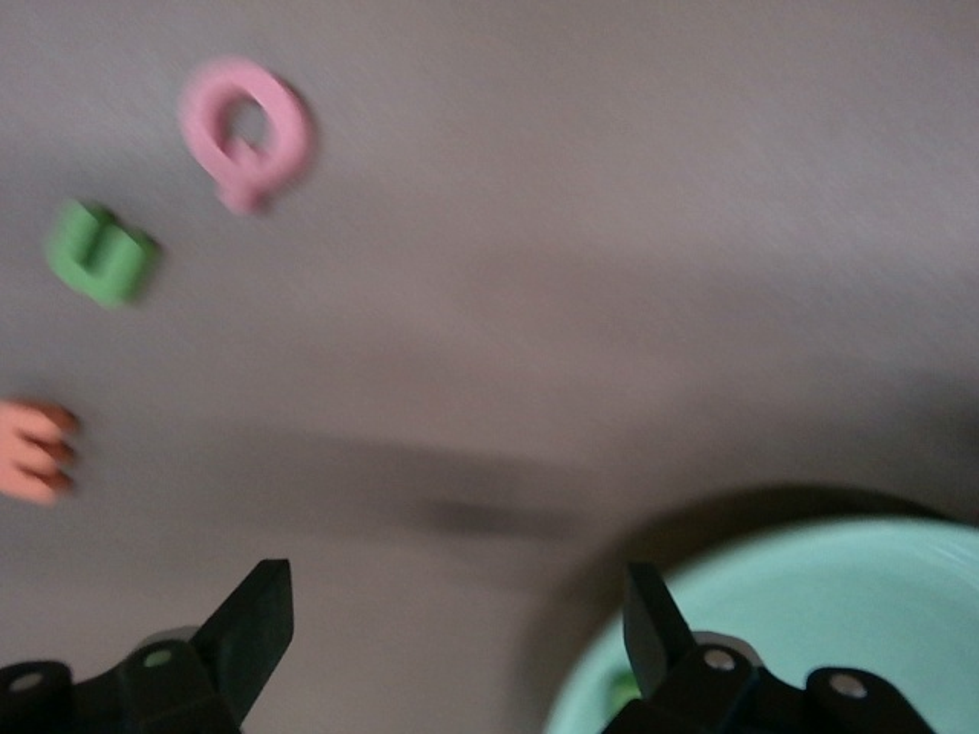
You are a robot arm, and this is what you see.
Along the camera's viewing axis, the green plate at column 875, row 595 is 19.5 centimeters out.
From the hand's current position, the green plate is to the right.
